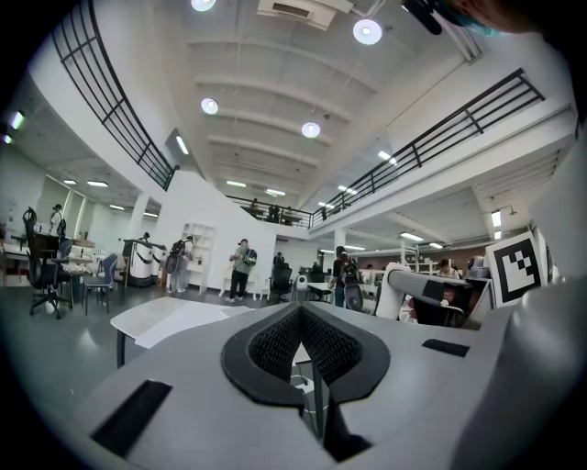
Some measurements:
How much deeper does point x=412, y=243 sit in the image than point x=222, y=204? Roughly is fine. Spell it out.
Four feet

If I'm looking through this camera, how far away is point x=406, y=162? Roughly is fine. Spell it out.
Eight feet

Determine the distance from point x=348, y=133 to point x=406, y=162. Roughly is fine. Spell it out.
Ten feet

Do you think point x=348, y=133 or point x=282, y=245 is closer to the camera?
Point x=348, y=133

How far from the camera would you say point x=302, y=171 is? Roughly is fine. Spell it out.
Twenty-five feet

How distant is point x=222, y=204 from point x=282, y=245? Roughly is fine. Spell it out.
Twelve feet

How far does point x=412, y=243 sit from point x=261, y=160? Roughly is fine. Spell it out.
Twenty-eight feet

